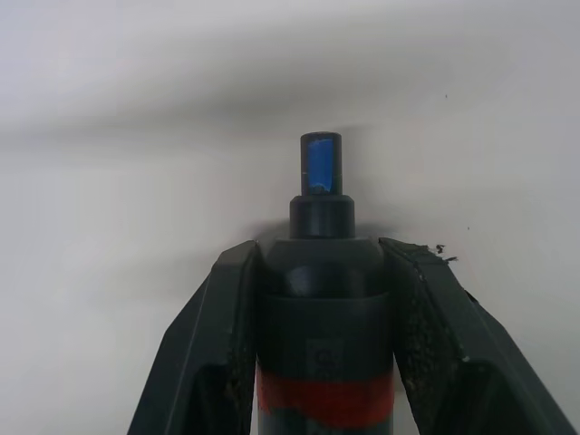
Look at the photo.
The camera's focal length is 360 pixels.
I'm checking: the electric screwdriver at (321, 298) further than 43 millimeters from the camera?
Yes
Please tell me the depth of the spot at pixel (469, 326) as seen from the camera. Report lengths in mm.
~62 millimeters
Tell me the distance from the camera to the spot at pixel (422, 205). Report lengths in mm.
~101 millimeters
Can you tell me whether the spot at pixel (263, 421) or the spot at pixel (157, 359) is closer to the camera?
The spot at pixel (157, 359)
What's the as-the-crow-flies distance from the electric screwdriver at (321, 298) to the spot at pixel (263, 421)? Report lengths in mm.
~36 millimeters
Let me know whether the spot at pixel (266, 38) is farther from the camera than 200 millimeters.
No
what is distance of the spot at pixel (415, 263) to the camera
Report lengths in mm.
~77 millimeters
How far into the scene is the spot at pixel (308, 146), counting from the camera? Report lengths in mm.
~97 millimeters
